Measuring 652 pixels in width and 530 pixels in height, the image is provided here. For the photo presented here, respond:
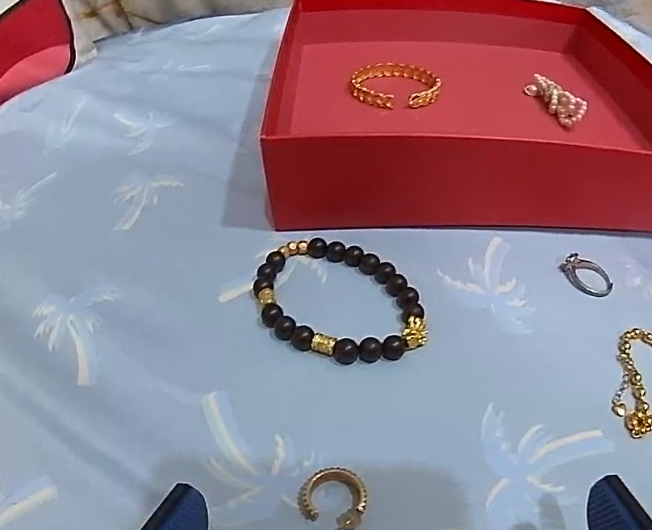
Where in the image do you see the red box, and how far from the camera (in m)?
[497, 189], 0.203 m

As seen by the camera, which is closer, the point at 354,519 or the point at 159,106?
the point at 354,519

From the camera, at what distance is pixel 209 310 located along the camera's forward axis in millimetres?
183

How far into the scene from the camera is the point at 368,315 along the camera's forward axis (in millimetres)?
180

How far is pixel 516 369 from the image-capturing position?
6.26 inches

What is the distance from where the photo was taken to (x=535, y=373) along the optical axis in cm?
15.8

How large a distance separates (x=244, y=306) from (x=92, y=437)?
0.243 ft

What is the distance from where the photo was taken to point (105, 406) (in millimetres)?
149

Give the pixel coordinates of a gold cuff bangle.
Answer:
[394, 85]

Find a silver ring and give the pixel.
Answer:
(587, 277)

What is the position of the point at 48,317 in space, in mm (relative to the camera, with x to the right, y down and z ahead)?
(-116, 17, 182)

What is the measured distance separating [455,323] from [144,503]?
0.123 meters

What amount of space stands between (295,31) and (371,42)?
0.072 meters

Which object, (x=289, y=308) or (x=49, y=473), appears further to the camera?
(x=289, y=308)

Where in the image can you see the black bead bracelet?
(340, 310)

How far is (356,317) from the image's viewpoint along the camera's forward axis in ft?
0.589

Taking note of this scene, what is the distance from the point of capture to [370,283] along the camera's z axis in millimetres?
193

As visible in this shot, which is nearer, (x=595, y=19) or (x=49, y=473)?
(x=49, y=473)

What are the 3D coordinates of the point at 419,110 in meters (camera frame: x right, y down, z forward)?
(0.056, -0.099, 0.299)

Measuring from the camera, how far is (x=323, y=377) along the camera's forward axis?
0.159 meters

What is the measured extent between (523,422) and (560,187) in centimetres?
11.1
